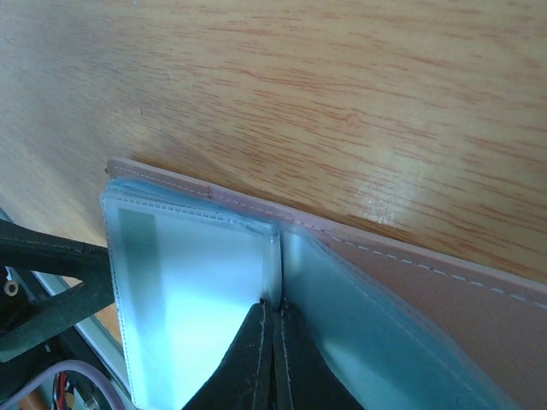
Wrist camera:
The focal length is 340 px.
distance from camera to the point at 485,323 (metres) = 0.061
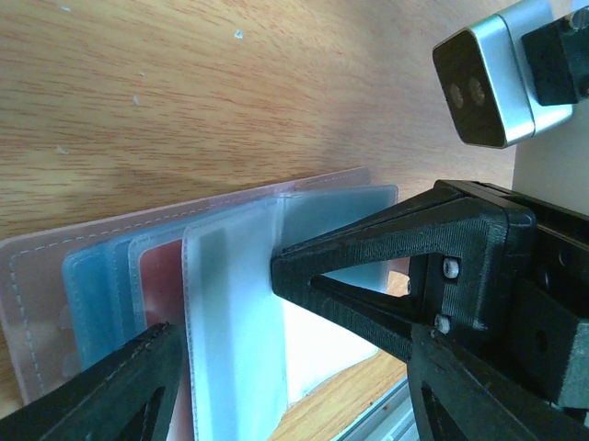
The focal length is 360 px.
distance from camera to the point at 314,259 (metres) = 0.131
